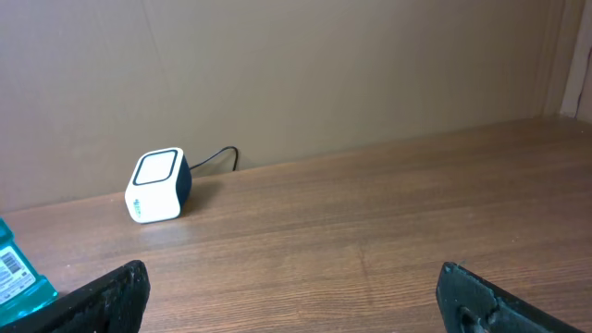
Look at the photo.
i need the depth for the spot at pixel <240, 154>
A. 0.640 metres
B. 0.971 metres
A
Is the spot at pixel <511, 311> or is the spot at pixel <331, 104> the farther one from the camera?
A. the spot at pixel <511, 311>
B. the spot at pixel <331, 104>
B
If I'm looking through this camera, how far away is the spot at pixel <308, 127>?
A. 0.885 metres
B. 0.618 metres
B
Distance between the spot at pixel <240, 154> and the spot at pixel <308, 127> please
A. 0.155 metres
B. 0.106 metres
A
Is the spot at pixel <254, 78> at less than 1 metre from the camera?
A. No
B. Yes
B
I want to know how far the spot at pixel <433, 30> is from the camera.
A. 1.313 metres
B. 0.843 metres
C. 2.044 metres
D. 0.542 metres
D
